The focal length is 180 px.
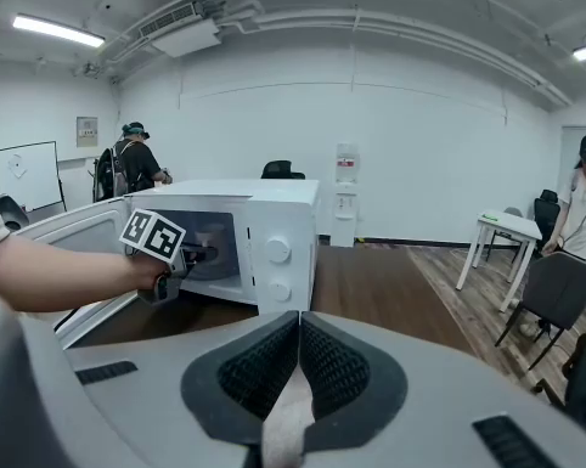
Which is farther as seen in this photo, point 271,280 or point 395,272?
point 395,272

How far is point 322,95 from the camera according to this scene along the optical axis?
194.9cm

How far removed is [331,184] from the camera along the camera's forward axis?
2316 mm

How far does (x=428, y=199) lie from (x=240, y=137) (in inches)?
108.08

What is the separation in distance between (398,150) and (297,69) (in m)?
1.68

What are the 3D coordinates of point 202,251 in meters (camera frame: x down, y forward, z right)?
(0.037, 0.373, -0.192)

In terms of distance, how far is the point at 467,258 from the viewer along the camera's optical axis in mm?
1324

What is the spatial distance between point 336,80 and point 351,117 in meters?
0.53

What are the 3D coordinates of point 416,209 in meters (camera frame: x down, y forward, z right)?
(-0.323, 2.210, 1.693)

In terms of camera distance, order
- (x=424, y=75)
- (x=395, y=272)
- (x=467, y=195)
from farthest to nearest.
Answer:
1. (x=467, y=195)
2. (x=424, y=75)
3. (x=395, y=272)

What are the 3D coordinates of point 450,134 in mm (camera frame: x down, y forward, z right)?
(-1317, 1768, 2088)

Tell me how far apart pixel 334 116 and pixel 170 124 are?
255.7 cm

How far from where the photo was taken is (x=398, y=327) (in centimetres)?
33.4

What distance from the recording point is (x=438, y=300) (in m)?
0.39

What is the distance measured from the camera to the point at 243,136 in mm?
2305

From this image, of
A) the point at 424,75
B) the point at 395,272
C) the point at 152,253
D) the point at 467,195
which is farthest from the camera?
the point at 467,195

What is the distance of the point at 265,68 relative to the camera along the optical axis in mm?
1932

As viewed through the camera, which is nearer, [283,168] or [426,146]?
[283,168]

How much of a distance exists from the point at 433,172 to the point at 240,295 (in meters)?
2.73

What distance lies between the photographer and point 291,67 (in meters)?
1.88

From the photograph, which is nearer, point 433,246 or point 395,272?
point 395,272

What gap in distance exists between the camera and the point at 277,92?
6.661 ft

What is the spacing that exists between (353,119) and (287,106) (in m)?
0.86
